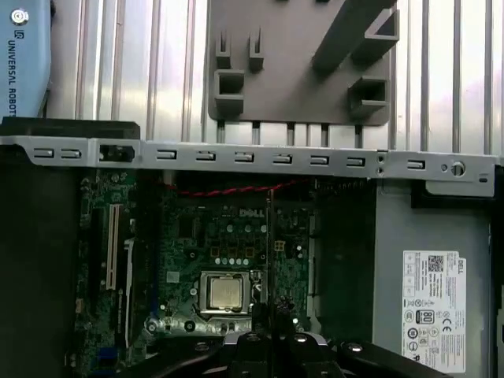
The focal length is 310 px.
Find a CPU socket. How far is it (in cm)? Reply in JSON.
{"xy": [224, 290], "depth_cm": 32.8}
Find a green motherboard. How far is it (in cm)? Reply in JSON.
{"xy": [198, 283], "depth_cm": 32.7}
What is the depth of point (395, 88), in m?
0.362
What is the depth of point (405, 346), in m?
0.197
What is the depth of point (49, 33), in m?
0.318
